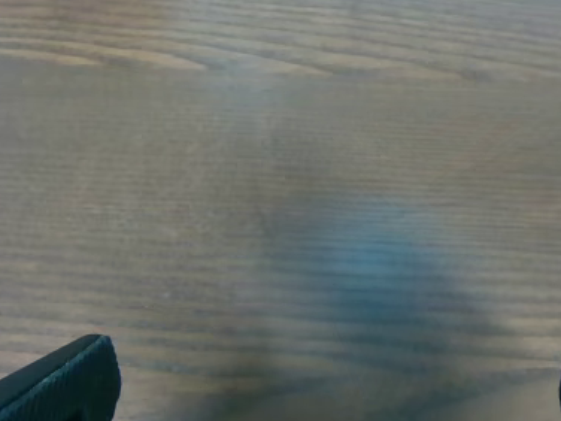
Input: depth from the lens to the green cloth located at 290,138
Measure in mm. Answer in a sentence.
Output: I can't tell, because I don't see any green cloth.
